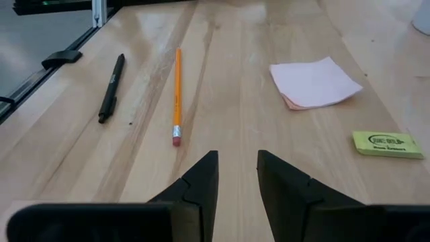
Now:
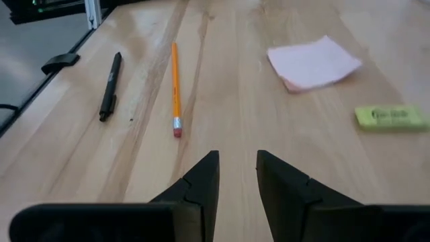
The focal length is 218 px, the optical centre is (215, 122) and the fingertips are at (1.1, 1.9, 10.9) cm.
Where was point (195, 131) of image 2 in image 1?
[194, 140]
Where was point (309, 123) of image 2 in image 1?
[307, 142]
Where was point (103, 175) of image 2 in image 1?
[99, 176]
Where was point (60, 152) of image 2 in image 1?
[56, 152]
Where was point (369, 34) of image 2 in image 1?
[369, 60]
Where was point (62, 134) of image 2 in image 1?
[59, 132]
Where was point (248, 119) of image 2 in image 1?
[248, 132]
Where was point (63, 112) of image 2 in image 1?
[61, 110]
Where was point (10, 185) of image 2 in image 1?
[1, 180]
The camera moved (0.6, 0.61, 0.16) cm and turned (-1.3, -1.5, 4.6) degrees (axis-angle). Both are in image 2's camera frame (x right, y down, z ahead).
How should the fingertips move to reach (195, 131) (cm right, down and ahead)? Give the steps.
In image 1: (194, 140)
Lens distortion: small
Corrected for the turn = (194, 140) rotated by (1.3, 1.5, -4.6) degrees = (201, 136)
Parallax in x = 201 - 195 = 6 px, too small to triangulate
Depth by eye ≈ 20.4 cm
Right of the camera = (x - centre x) × depth / focal length = (195 - 215) × 20.4 / 218 = -1.9 cm
Down from the camera = (y - centre y) × depth / focal length = (131 - 122) × 20.4 / 218 = 0.8 cm
Offset = (right, down, depth) - fingertips = (-1.9, 0.8, 20.4) - (1.1, 1.9, 10.9) = (-3.0, -1.1, 9.5) cm
Between the fingers? no
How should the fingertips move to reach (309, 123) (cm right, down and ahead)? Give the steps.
In image 1: (307, 142)
Lens distortion: small
Corrected for the turn = (307, 142) rotated by (1.3, 1.5, -4.6) degrees = (315, 129)
Parallax in x = 315 - 309 = 6 px, too small to triangulate
Depth by eye ≈ 18.7 cm
Right of the camera = (x - centre x) × depth / focal length = (309 - 215) × 18.7 / 218 = 8.1 cm
Down from the camera = (y - centre y) × depth / focal length = (123 - 122) × 18.7 / 218 = 0.1 cm
Offset = (right, down, depth) - fingertips = (8.1, 0.1, 18.7) - (1.1, 1.9, 10.9) = (7.0, -1.8, 7.8) cm
Between the fingers? no
